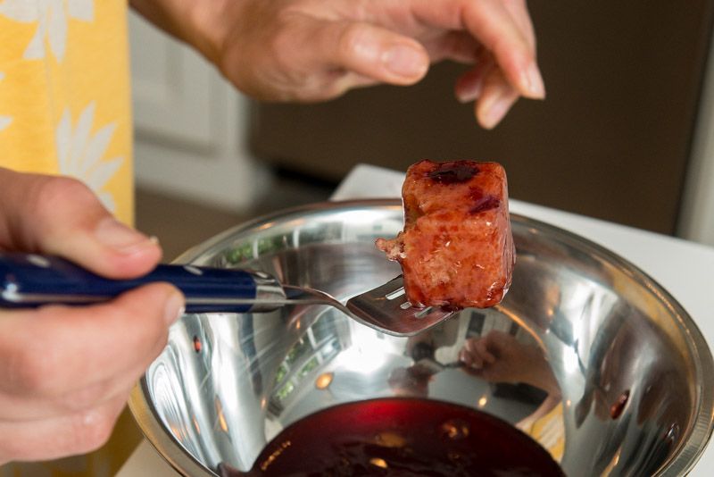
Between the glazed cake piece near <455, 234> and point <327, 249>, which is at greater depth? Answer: point <327, 249>
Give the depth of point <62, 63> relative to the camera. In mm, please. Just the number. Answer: 556
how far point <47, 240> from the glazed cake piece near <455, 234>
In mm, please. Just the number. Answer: 146
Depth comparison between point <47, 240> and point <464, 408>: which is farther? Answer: point <464, 408>
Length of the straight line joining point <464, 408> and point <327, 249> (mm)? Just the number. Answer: 87
